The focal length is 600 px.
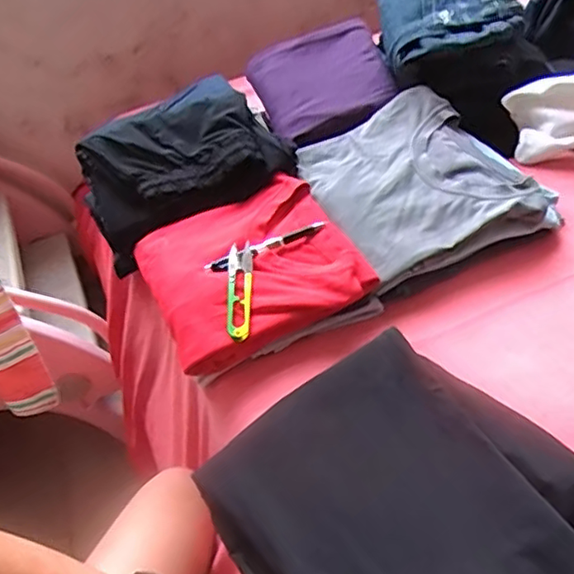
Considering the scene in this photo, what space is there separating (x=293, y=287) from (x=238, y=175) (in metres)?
0.196

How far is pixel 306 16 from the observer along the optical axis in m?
1.250

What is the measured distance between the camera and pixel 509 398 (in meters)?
0.564

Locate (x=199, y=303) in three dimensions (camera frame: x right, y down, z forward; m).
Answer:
(-0.092, 0.018, 0.628)

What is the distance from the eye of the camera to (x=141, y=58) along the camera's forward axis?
1.152 meters

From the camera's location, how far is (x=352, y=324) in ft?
2.144

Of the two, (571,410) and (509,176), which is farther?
(509,176)

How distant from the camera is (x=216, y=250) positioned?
2.227ft

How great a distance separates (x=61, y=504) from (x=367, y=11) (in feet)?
3.810

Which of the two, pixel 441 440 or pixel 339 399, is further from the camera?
pixel 339 399

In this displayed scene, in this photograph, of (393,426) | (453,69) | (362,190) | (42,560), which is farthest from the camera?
(453,69)

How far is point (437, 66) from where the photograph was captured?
32.40 inches

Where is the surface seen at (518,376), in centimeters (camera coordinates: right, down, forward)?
(22.6, 8.7, 57.8)

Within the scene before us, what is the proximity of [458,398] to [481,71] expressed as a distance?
49.2 cm

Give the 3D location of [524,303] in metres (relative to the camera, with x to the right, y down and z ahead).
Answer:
(0.256, 0.018, 0.643)

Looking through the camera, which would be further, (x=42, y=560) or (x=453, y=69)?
(x=453, y=69)

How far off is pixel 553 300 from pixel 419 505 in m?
0.298

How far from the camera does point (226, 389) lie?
635mm

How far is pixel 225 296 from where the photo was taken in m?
0.631

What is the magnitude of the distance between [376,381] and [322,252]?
177 millimetres

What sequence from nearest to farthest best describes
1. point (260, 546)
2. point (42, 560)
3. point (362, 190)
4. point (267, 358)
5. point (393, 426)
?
point (42, 560)
point (260, 546)
point (393, 426)
point (267, 358)
point (362, 190)

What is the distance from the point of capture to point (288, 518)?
1.566 ft

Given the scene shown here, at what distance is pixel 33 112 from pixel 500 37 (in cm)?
81.7
